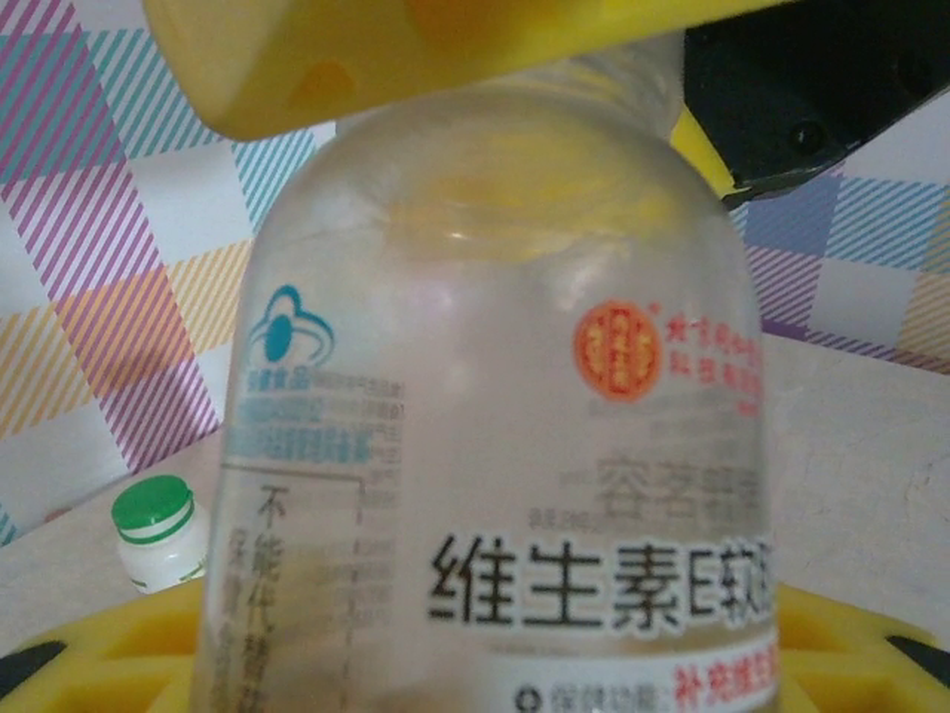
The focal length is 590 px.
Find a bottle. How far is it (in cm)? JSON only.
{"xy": [493, 501], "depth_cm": 4.9}
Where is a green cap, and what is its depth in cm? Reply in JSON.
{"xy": [153, 508], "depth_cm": 31.6}
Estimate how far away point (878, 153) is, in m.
0.58
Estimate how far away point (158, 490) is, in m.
0.33
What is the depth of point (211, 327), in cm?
54.0
